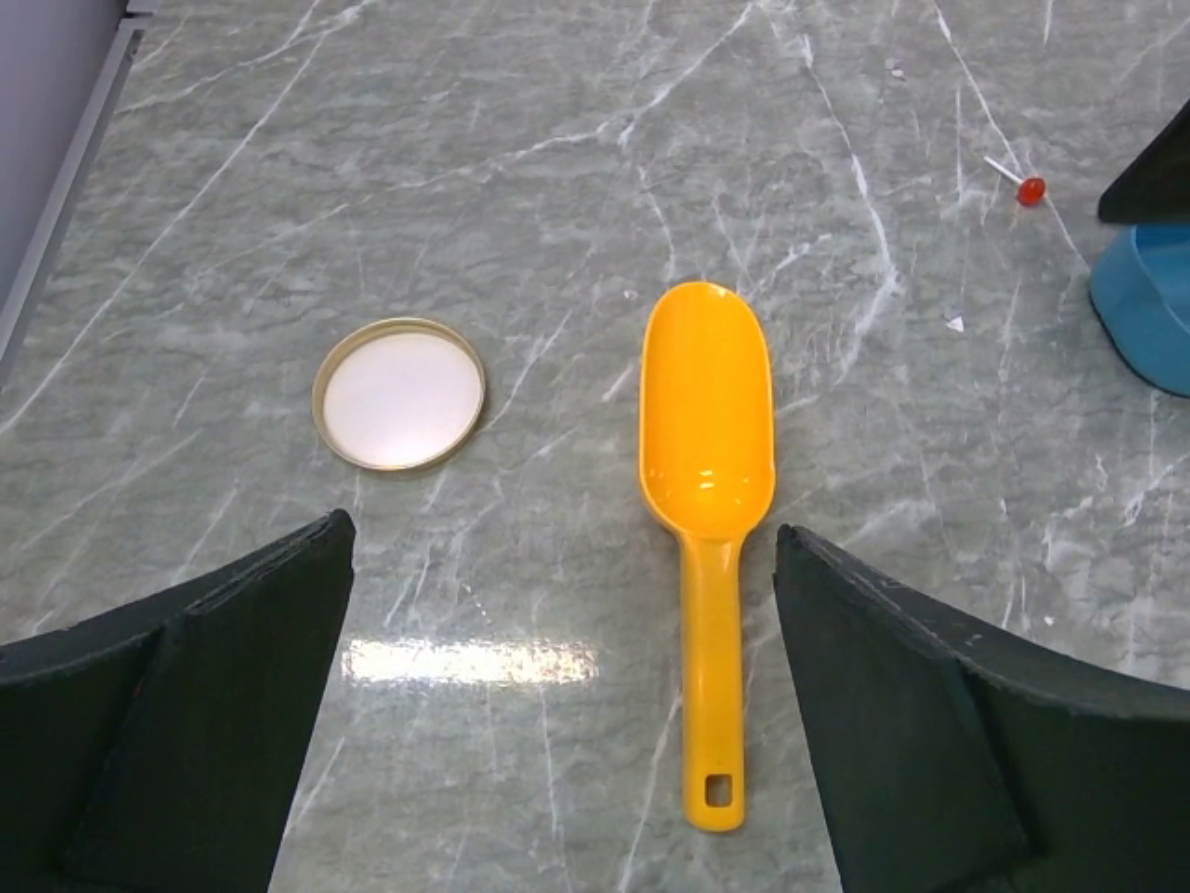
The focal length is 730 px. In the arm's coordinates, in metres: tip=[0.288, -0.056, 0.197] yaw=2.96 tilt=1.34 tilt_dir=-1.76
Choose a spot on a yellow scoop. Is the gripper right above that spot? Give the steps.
Yellow scoop: pixel (709, 479)
Going straight down, the gripper lands at: (567, 680)
Gap right in the image ~ 0.061 m
Gap up in the image ~ 0.082 m
Image right, in the arm's axes = (cos(yaw), sin(yaw)) = (cos(2.96), sin(2.96)) = (-0.984, 0.181)
Image up, in the arm's axes = (-sin(yaw), cos(yaw)) = (-0.181, -0.984)
Move = gap right * image right + gap up * image up = 0.061 * (-0.984, 0.181) + 0.082 * (-0.181, -0.984) = (-0.075, -0.070) m
Goal = tip + move = (0.288, -0.056) + (-0.075, -0.070) = (0.213, -0.126) m
Length of the move = sqrt((-0.075)**2 + (-0.070)**2) = 0.103 m
Lined up (within 0.02 m)? 0.103 >= 0.02, so no
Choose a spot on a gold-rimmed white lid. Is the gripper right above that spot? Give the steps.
Gold-rimmed white lid: pixel (398, 386)
Going straight down, the gripper lands at: (567, 680)
Gap right in the image ~ -0.089 m
Gap up in the image ~ 0.143 m
Image right, in the arm's axes = (cos(yaw), sin(yaw)) = (cos(2.96), sin(2.96)) = (-0.984, 0.181)
Image up, in the arm's axes = (-sin(yaw), cos(yaw)) = (-0.181, -0.984)
Move = gap right * image right + gap up * image up = -0.089 * (-0.984, 0.181) + 0.143 * (-0.181, -0.984) = (0.062, -0.157) m
Goal = tip + move = (0.288, -0.056) + (0.062, -0.157) = (0.350, -0.213) m
Length of the move = sqrt(0.062**2 + (-0.157)**2) = 0.169 m
Lined up (within 0.02 m)? 0.169 >= 0.02, so no
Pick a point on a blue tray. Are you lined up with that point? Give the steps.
Blue tray: pixel (1142, 270)
Going straight down, the gripper lands at: (567, 680)
Gap right in the image ~ 0.281 m
Gap up in the image ~ 0.192 m
Image right, in the arm's axes = (cos(yaw), sin(yaw)) = (cos(2.96), sin(2.96)) = (-0.984, 0.181)
Image up, in the arm's axes = (-sin(yaw), cos(yaw)) = (-0.181, -0.984)
Move = gap right * image right + gap up * image up = 0.281 * (-0.984, 0.181) + 0.192 * (-0.181, -0.984) = (-0.311, -0.138) m
Goal = tip + move = (0.288, -0.056) + (-0.311, -0.138) = (-0.023, -0.194) m
Length of the move = sqrt((-0.311)**2 + (-0.138)**2) = 0.340 m
Lined up (within 0.02 m)? 0.340 >= 0.02, so no
